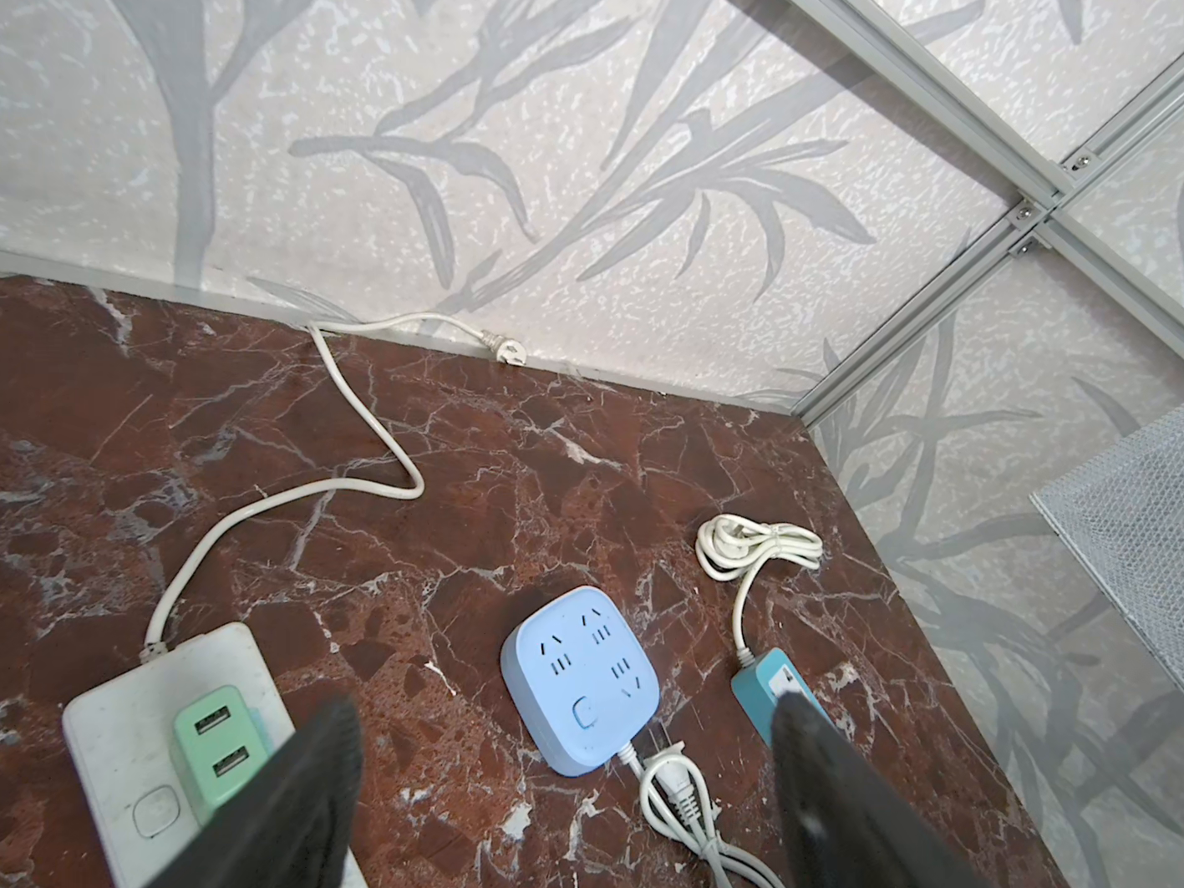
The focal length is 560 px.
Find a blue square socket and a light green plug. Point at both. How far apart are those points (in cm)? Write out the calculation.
Blue square socket: at (578, 672), depth ≈ 38.8 cm
Light green plug: at (221, 748), depth ≈ 23.5 cm
Difference in the image plane ≈ 15.7 cm
Depth difference = 38.8 - 23.5 = 15.3 cm
Total distance = √(difference in the image plane² + depth difference²) = √(15.7² + 15.3²) = 21.9 cm
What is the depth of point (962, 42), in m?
0.498
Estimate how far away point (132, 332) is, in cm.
40.8
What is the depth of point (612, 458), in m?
0.583
